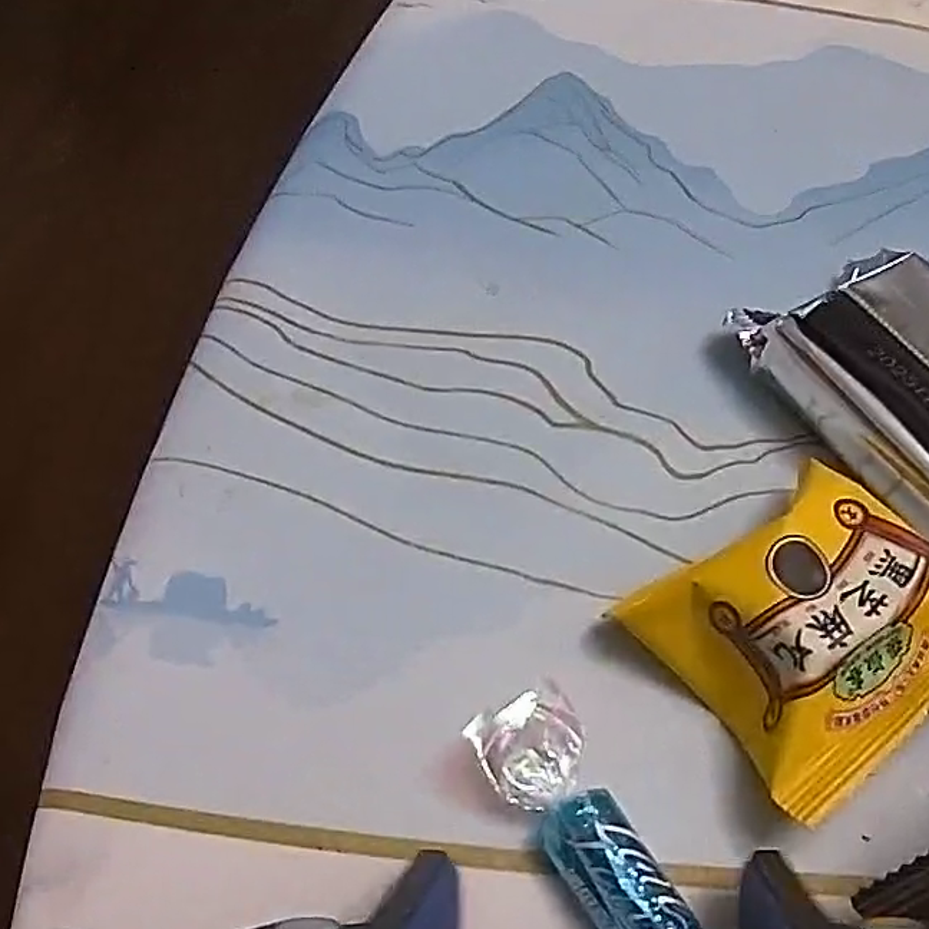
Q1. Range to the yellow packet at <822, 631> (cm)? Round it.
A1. 17 cm

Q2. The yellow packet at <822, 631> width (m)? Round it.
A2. 0.05 m

